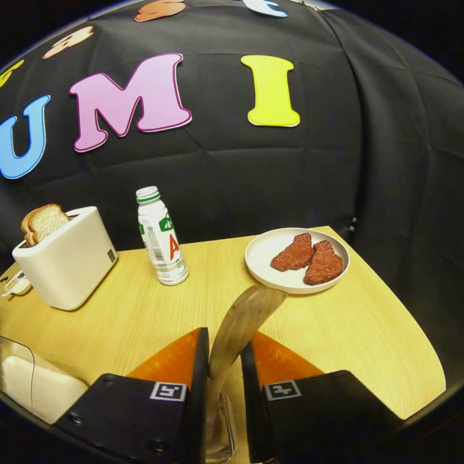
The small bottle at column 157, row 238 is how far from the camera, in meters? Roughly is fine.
~0.35 meters
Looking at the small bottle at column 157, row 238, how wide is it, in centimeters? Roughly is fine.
~6 centimeters
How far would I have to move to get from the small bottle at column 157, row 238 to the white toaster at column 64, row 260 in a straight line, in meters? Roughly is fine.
~0.20 meters
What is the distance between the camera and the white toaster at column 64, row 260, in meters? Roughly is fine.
~0.31 meters
